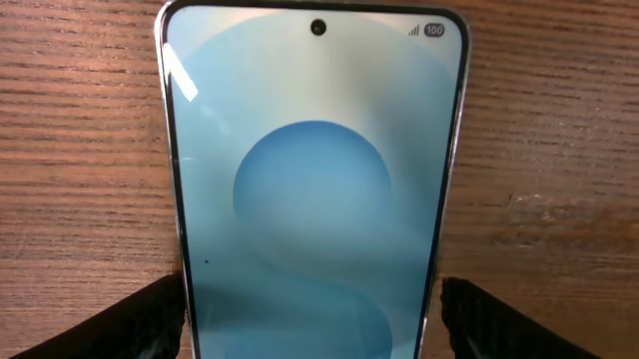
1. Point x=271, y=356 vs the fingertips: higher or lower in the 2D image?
lower
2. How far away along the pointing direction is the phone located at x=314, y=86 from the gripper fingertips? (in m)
0.013
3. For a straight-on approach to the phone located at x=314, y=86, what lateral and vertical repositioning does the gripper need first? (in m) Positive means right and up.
[-0.001, +0.058]
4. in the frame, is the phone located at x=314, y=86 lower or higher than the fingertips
higher
